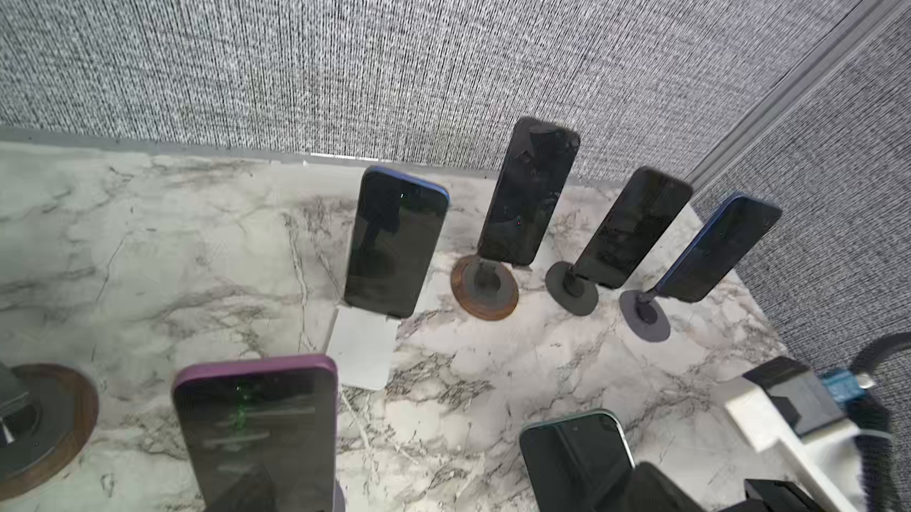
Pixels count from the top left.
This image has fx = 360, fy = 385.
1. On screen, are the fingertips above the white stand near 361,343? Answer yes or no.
no
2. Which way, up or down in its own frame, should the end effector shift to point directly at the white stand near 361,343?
down
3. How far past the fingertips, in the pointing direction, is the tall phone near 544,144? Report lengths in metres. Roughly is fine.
0.32 m
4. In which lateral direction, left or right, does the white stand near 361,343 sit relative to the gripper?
left
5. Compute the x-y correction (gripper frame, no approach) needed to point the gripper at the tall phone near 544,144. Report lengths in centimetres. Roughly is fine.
10 cm to the right / 4 cm up
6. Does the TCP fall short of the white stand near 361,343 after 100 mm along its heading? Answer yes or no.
yes
